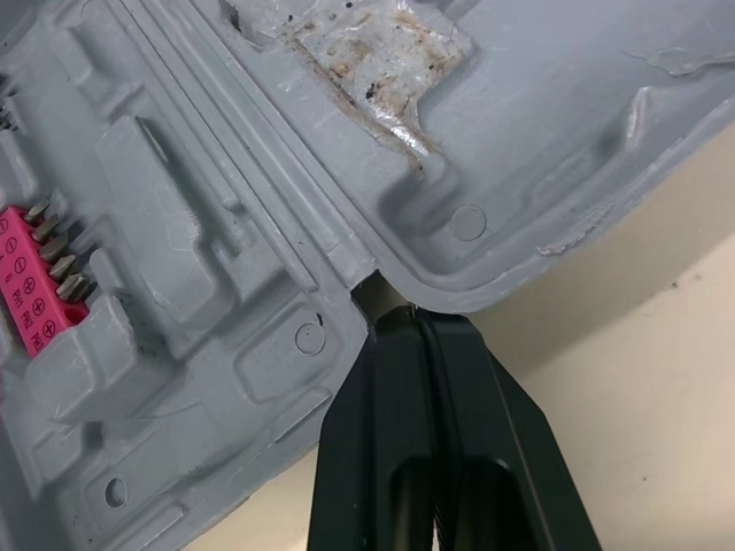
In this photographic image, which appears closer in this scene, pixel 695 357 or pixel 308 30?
pixel 695 357

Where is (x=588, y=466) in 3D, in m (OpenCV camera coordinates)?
(0.047, 0.040, 0.096)

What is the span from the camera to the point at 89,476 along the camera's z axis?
13.0cm

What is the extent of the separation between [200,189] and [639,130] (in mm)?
101

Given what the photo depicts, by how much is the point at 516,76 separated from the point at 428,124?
2.3cm

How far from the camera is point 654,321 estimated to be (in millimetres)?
97

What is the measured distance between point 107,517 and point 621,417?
13.7 centimetres

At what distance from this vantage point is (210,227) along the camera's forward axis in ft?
0.373

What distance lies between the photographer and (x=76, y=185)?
14.3cm

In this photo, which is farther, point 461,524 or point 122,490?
point 122,490

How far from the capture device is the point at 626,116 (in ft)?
0.275

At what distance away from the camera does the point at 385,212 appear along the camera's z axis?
0.097 m

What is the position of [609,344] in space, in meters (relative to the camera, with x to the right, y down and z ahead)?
(0.052, 0.015, 0.099)

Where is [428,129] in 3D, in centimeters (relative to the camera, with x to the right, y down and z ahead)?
(1.4, -3.6, 11.0)

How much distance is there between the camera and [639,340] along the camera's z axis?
97mm

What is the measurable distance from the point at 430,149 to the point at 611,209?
0.146 ft

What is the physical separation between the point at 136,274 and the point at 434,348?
3.66 inches

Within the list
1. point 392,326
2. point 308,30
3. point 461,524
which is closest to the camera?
point 461,524

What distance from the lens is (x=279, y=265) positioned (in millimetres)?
108

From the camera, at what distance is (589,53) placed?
0.329ft

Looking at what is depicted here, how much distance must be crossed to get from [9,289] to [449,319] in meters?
0.127

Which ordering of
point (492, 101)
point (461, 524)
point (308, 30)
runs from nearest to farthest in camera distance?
point (461, 524), point (492, 101), point (308, 30)
